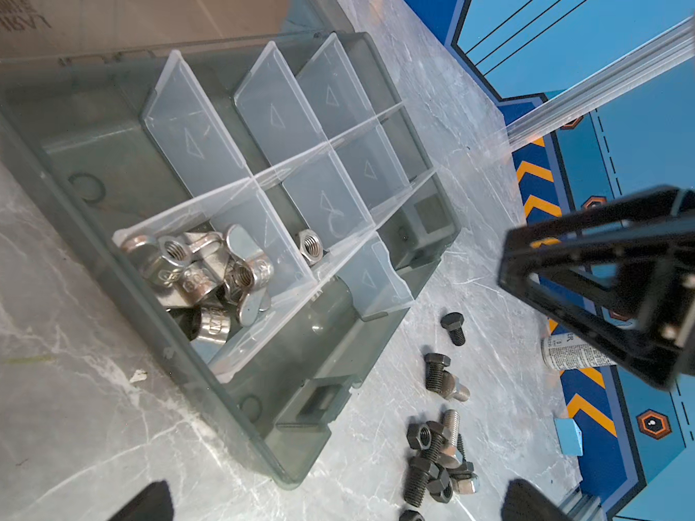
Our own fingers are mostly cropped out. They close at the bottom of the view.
Question: Is the hex nut @ 411,520 sitting left or right of the fingertips?
Answer: right

Question: Forward distance along the tool axis, fingertips to the hex nut @ 411,520 in mm? Number only.
Answer: 112

